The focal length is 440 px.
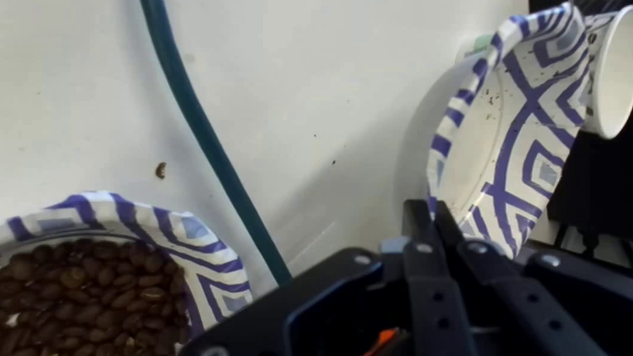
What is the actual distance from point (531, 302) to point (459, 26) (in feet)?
0.979

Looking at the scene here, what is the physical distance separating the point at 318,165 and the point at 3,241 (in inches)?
6.54

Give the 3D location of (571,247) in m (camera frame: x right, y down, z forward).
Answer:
(0.342, 0.093, 0.571)

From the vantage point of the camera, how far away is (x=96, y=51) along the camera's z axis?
18.3 centimetres

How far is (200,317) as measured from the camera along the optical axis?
21.7 cm

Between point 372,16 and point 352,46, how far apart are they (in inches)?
0.99

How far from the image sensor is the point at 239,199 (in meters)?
0.210

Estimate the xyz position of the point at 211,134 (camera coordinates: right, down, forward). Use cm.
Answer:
(-4.6, -1.9, 19.6)

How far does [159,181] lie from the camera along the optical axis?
21.1cm

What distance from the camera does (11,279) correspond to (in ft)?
0.597

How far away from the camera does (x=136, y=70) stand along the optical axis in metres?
0.194

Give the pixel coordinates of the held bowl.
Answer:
[532,111]

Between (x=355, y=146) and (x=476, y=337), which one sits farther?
(x=355, y=146)

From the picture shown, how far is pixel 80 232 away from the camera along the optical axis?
0.179 metres

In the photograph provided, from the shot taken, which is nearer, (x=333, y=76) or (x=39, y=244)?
(x=39, y=244)

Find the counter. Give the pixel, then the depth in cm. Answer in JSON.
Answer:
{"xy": [315, 38], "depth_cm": 25.3}

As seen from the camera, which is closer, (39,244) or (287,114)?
(39,244)

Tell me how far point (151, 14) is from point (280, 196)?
4.76 inches

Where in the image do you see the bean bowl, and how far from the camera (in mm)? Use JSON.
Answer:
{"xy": [220, 266], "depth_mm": 197}

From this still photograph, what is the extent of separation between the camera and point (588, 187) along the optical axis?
48.2cm
